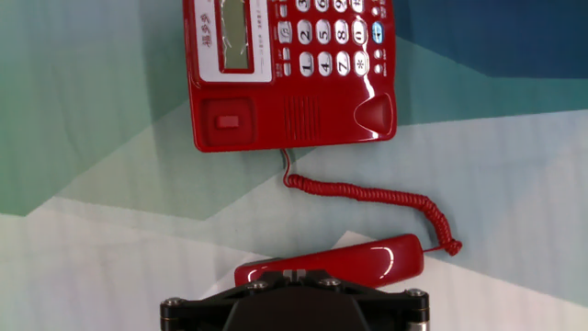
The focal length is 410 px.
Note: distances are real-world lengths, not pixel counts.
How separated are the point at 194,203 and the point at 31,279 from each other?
19.0 centimetres

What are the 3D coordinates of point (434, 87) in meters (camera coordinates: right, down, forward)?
(0.148, -0.090, 0.450)

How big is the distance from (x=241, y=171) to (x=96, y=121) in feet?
0.526

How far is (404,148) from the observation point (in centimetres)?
44.9

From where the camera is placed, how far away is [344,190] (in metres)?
0.435

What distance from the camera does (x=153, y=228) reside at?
1.458 ft

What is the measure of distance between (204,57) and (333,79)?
0.124m

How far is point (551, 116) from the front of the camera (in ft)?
1.493

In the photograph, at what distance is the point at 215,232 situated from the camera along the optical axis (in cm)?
44.6

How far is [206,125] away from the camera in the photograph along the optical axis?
1.297 ft

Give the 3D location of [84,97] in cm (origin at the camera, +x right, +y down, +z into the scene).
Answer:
(-22.4, -7.8, 44.0)

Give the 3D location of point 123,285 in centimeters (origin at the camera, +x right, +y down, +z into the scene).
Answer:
(-18.6, 12.2, 44.5)

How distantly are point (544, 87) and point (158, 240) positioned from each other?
1.475ft

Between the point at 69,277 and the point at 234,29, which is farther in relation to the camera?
the point at 69,277

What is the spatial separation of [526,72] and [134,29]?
0.424 metres

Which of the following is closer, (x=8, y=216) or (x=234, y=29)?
(x=234, y=29)

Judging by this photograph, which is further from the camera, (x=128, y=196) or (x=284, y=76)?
(x=128, y=196)

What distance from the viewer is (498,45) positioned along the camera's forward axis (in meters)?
0.452

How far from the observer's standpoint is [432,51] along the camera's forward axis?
17.68 inches

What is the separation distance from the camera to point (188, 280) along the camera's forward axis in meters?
0.447

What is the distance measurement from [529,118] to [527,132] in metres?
0.016
